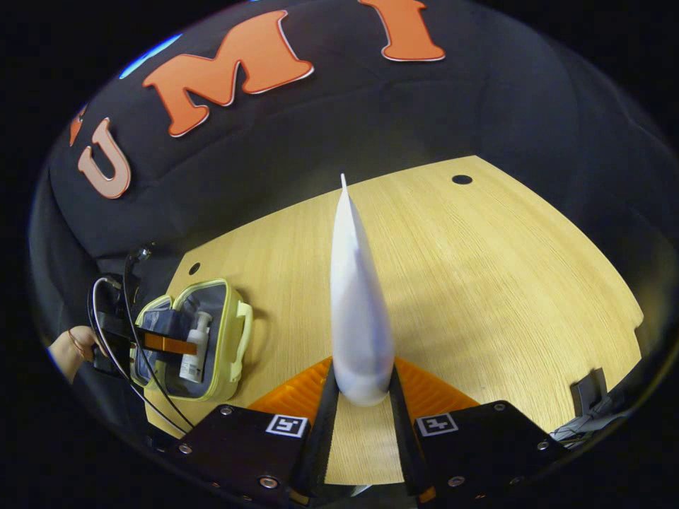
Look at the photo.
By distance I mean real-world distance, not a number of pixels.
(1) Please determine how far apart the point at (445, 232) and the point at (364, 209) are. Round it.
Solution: 8in
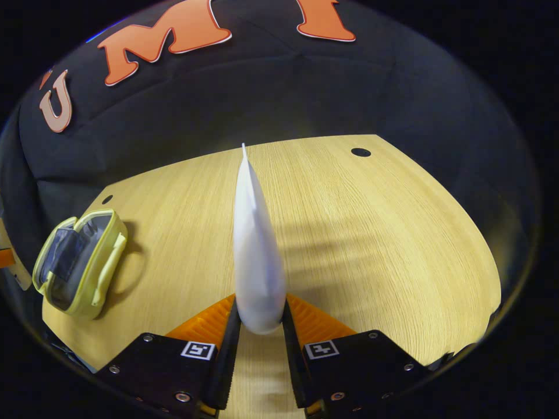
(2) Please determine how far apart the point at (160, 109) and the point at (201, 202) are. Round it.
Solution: 13in
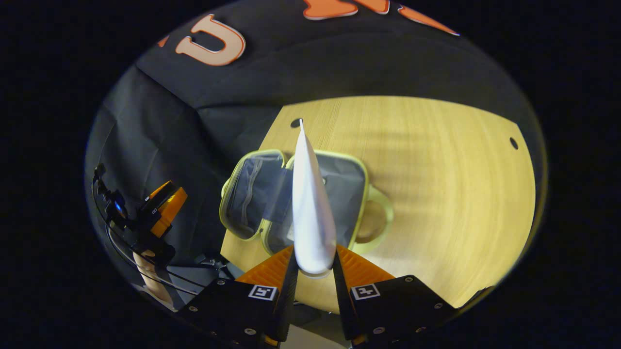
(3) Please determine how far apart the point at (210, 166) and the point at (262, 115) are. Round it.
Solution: 18in
